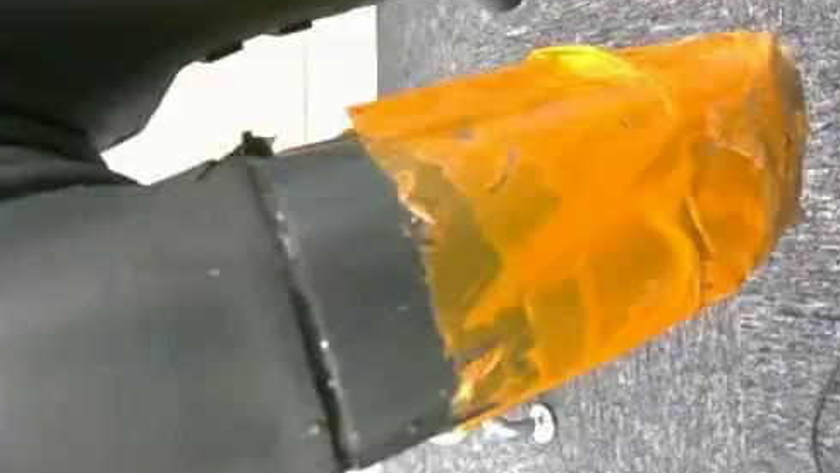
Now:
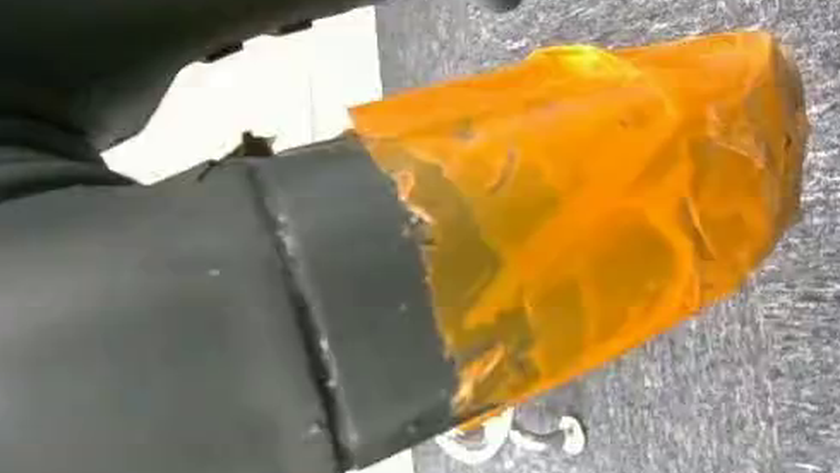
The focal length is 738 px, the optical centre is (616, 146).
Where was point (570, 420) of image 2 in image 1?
[541, 410]
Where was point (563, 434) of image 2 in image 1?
[533, 422]
